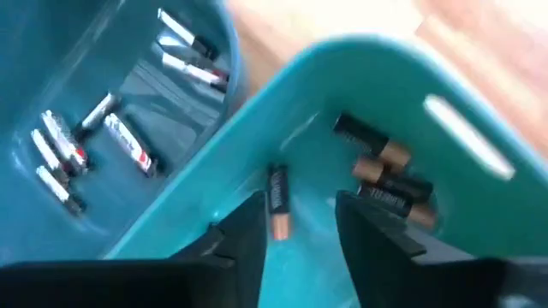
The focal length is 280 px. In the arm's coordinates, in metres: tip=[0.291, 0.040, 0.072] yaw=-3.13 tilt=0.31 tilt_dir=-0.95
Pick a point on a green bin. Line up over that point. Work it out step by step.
Green bin: at (479, 128)
Going straight down, the gripper lands at: (316, 170)
Offset right in the image: about 0.067 m
Offset up in the image: about 0.029 m
Image right, in the arm's axes = (cos(yaw), sin(yaw)) = (cos(-3.13), sin(-3.13)) = (-1.000, -0.012)
Image up, in the arm's axes = (-sin(yaw), cos(yaw)) = (0.012, -1.000)
Move = offset right * image right + offset up * image up = 0.067 * (-1.000, -0.012) + 0.029 * (0.012, -1.000) = (-0.067, -0.030) m
Goal = tip + move = (0.291, 0.040) + (-0.067, -0.030) = (0.224, 0.010) m
Length of the move = sqrt((-0.067)^2 + (-0.030)^2) = 0.073 m
Lined up before moving (within 0.02 m)? 0.073 >= 0.02, so no
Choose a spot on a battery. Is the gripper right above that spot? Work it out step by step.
Battery: at (279, 203)
Going straight down, the gripper lands at: (316, 170)
Offset right in the image: about -0.022 m
Offset up in the image: about -0.020 m
Image right, in the arm's axes = (cos(yaw), sin(yaw)) = (cos(-3.13), sin(-3.13)) = (-1.000, -0.012)
Image up, in the arm's axes = (-sin(yaw), cos(yaw)) = (0.012, -1.000)
Move = offset right * image right + offset up * image up = -0.022 * (-1.000, -0.012) + (-0.020) * (0.012, -1.000) = (0.022, 0.020) m
Goal = tip + move = (0.291, 0.040) + (0.022, 0.020) = (0.313, 0.060) m
Length of the move = sqrt(0.022^2 + 0.020^2) = 0.030 m
Lined up (within 0.02 m)? 0.030 >= 0.02, so no
